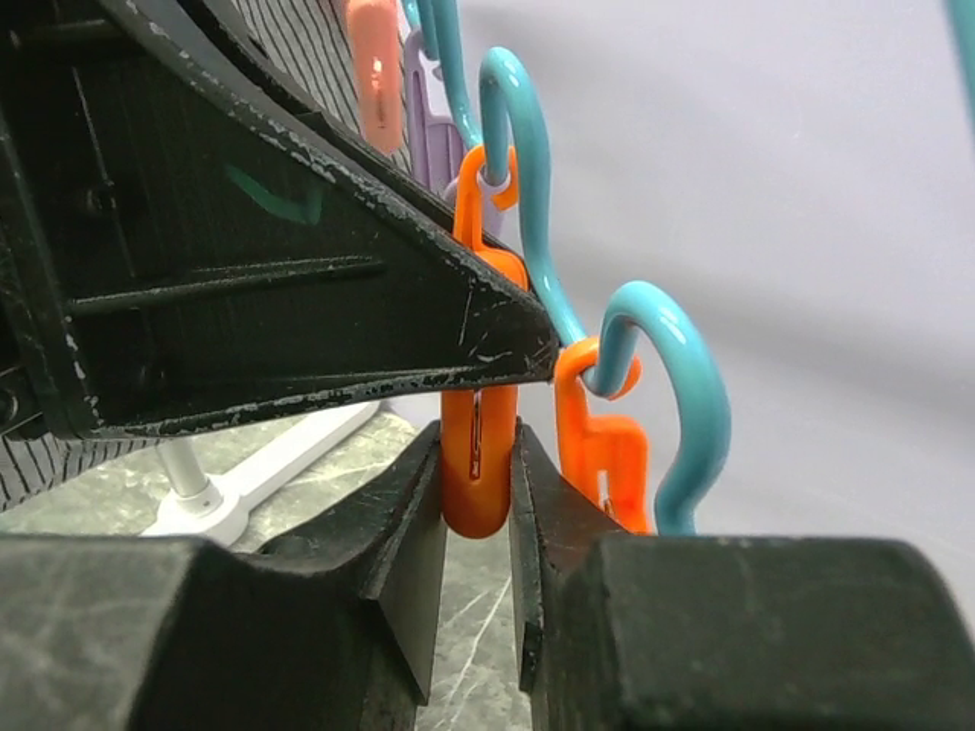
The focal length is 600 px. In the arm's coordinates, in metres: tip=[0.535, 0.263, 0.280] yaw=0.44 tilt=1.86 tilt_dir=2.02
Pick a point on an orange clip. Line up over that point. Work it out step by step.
Orange clip: pixel (611, 445)
Going straight down, the gripper lands at: (478, 436)
Gap right in the picture ≈ 0.027 m
Gap up in the picture ≈ -0.030 m
Picture right, in the arm's axes = (cos(yaw), sin(yaw)) = (cos(0.44), sin(0.44)) = (0.905, 0.426)
Picture up, in the arm's axes = (-sin(yaw), cos(yaw)) = (-0.426, 0.905)
Move = gap right × picture right + gap up × picture up = 0.027 × (0.905, 0.426) + (-0.030) × (-0.426, 0.905) = (0.037, -0.016) m
New position = tip + move = (0.535, 0.263) + (0.037, -0.016) = (0.572, 0.247) m
Distance to move = √(0.037² + (-0.016)²) = 0.040 m
Lined up to begin with (within 0.02 m)? 0.040 ≥ 0.02, so no
